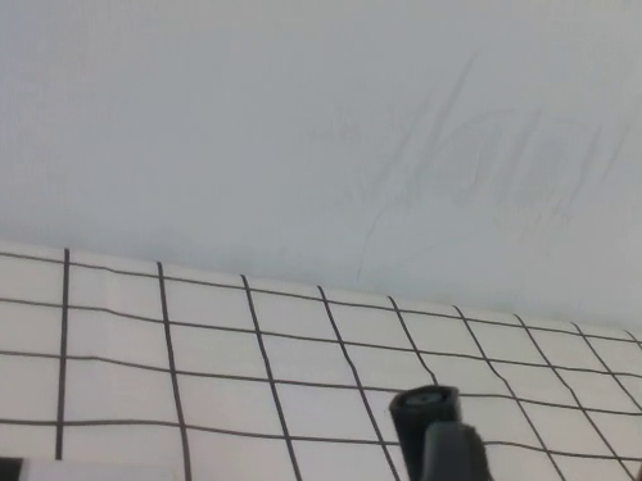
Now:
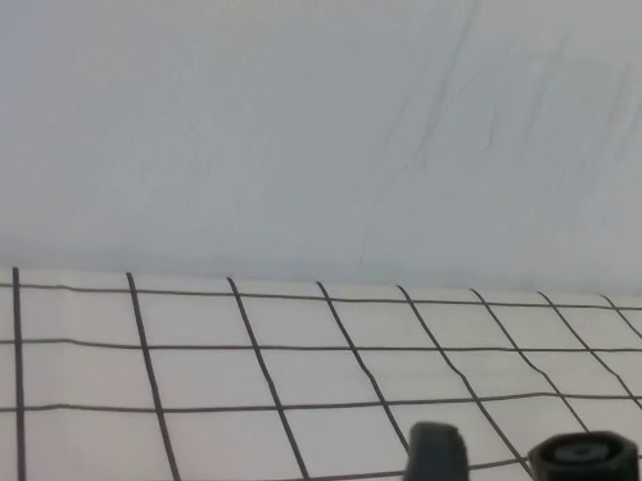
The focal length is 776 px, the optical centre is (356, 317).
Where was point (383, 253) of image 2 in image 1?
[377, 266]
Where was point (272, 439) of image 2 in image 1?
[262, 403]
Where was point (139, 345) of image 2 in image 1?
[162, 320]
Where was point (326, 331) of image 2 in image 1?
[320, 326]
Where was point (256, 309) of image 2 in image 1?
[262, 302]
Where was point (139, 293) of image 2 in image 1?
[166, 279]
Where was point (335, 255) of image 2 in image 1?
[335, 264]
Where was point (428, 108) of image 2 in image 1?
[423, 145]
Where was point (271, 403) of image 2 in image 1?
[265, 376]
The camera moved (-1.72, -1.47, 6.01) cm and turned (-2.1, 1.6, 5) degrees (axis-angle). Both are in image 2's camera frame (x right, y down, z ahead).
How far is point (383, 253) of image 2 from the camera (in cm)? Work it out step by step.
Same point in image 1: (377, 266)
Lens distortion: small
With the camera's turn undone = (377, 266) rotated by (2.1, -1.6, -5) degrees = (350, 237)
Shift in x = 350 - 383 = -33 px
Pixels from centre = 350 - 356 = -6 px
Depth = (focal length * move right - pixels from centre * move ahead) / shift = (776 * (-1.72) - (-6) * 6.01) / (-33) = (-1334.72 - (-36.06)) / (-33) = -1298.66 / (-33) = 39.4 cm
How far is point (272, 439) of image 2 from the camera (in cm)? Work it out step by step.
Same point in image 1: (262, 403)
Lens distortion: small
With the camera's turn undone = (262, 403) rotated by (2.1, -1.6, -5) degrees = (247, 383)
Shift in y = 383 - 439 = -56 px
Pixels from centre = 383 - 317 = 66 px
Depth = (focal length * move down - pixels from centre * move ahead) / shift = (776 * (-1.47) - 66 * 6.01) / (-56) = (-1140.72 - 396.66) / (-56) = -1537.38 / (-56) = 27.5 cm
